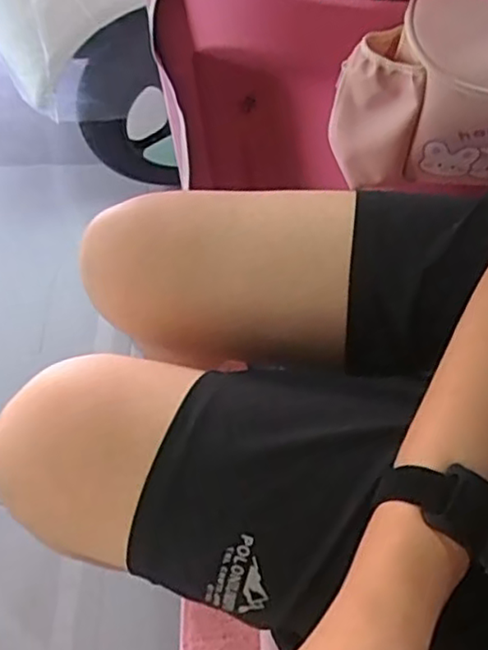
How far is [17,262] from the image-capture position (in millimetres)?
1431

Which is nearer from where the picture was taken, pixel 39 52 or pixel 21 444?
pixel 21 444

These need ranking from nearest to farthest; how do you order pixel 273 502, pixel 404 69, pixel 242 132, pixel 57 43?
pixel 273 502 → pixel 404 69 → pixel 242 132 → pixel 57 43

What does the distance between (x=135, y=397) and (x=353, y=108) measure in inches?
16.45

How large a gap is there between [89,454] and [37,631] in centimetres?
167.2

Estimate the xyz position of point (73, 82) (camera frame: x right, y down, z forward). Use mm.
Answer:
(-311, -446, 1201)

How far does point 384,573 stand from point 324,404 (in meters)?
0.127

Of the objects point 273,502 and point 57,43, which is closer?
point 273,502

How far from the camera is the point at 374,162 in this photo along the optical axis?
700 millimetres

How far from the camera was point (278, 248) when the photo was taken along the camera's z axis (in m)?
0.473

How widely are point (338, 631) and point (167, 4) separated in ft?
2.416

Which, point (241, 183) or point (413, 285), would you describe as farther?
point (241, 183)

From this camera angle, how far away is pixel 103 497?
0.404 metres

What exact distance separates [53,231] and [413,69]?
3.357ft

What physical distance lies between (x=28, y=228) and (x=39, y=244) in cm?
4.4

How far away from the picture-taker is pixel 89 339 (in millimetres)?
1473

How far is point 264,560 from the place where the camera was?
0.392 m

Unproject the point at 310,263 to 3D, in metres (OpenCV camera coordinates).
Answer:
(0.048, -0.045, 0.470)

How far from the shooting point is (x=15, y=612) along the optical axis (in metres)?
1.820

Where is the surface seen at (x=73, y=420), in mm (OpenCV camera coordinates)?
(-101, 57, 409)

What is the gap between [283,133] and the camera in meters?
0.934

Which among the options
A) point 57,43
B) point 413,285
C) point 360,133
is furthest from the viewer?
point 57,43

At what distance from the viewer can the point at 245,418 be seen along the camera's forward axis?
1.357 ft
